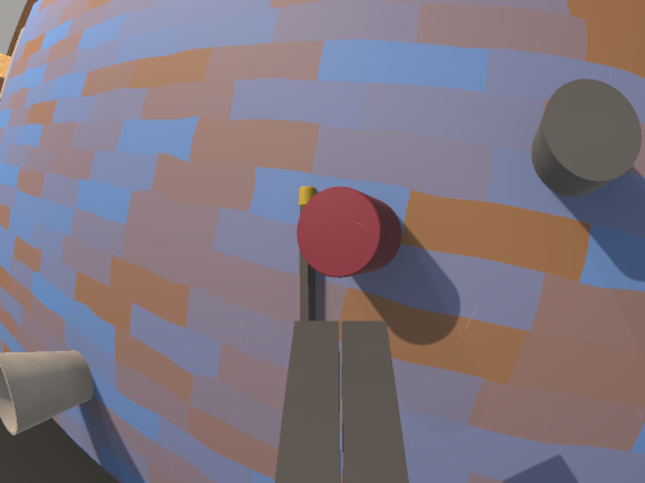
Relative to the gripper, the spot at (464, 200) is on the right.
The sideways correction needed to align the end effector with the cylinder at (348, 232) is 0.3 centimeters to the right.
In camera coordinates, the cylinder at (348, 232) has a depth of 16.9 centimeters.
On the wrist cam picture, the cylinder at (585, 137) is away from where the fingers aim, vertically, by 5.6 centimeters up.
Among the cup and the spot at (558, 59), the end effector's fingertips are closer to the spot at (558, 59).
